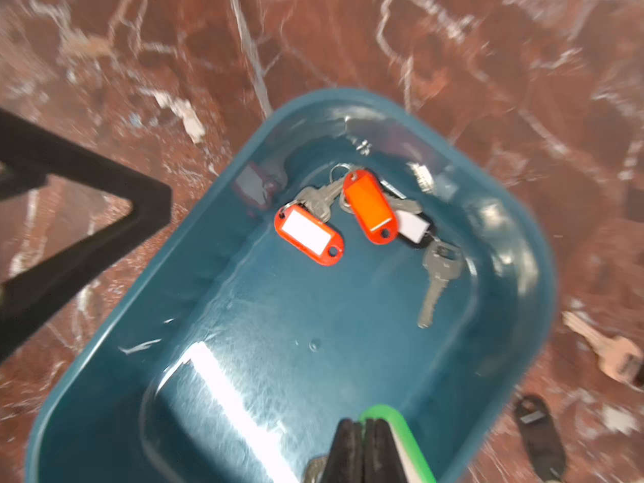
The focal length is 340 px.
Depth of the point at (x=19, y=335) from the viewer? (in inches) It's 3.9 inches away.
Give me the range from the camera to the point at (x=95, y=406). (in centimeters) The point at (x=95, y=406) sits about 19.2 centimeters away.
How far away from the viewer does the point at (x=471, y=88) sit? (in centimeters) Depth: 22.7 centimeters.
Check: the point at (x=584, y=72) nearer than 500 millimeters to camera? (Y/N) Y.
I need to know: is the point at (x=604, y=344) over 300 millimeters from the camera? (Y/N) N.
